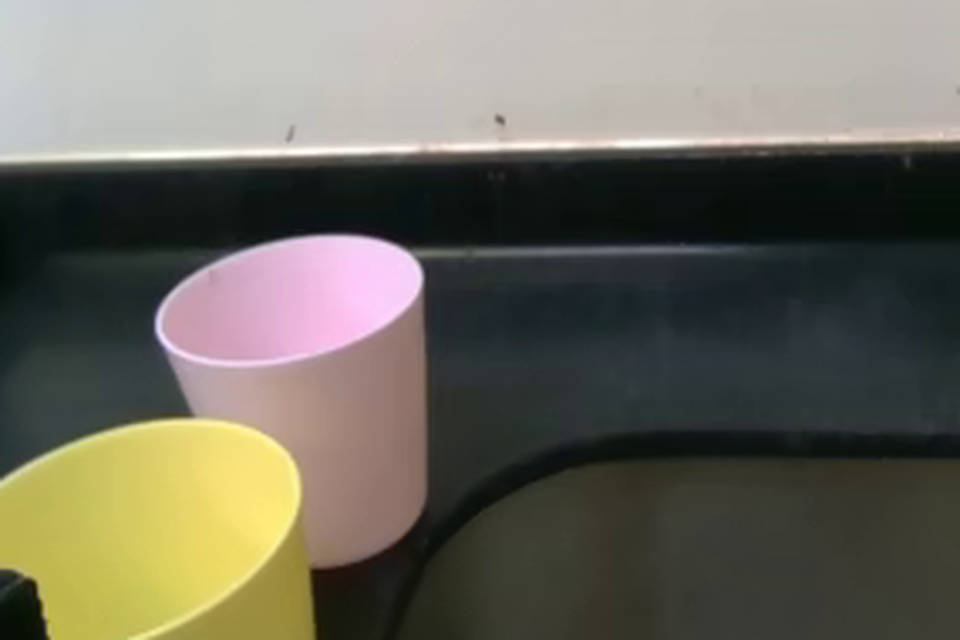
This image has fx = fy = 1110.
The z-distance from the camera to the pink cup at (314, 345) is 34.2 centimetres.
